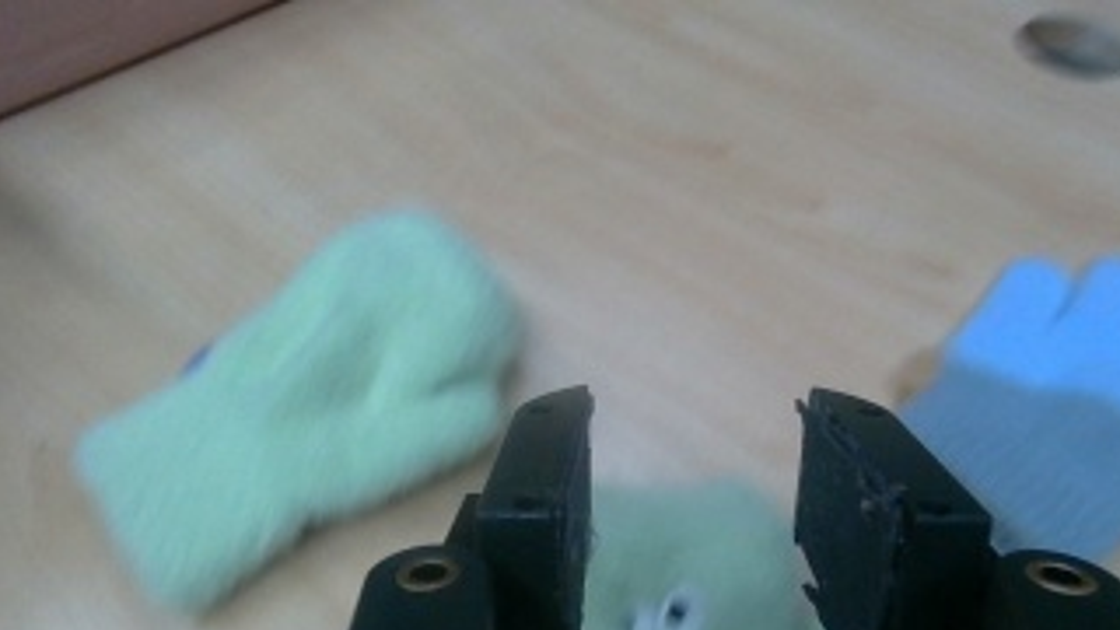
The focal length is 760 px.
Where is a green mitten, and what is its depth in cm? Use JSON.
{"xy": [337, 400], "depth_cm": 18.5}
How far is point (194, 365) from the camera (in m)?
0.197
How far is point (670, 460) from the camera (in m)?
0.201
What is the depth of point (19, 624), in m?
0.173
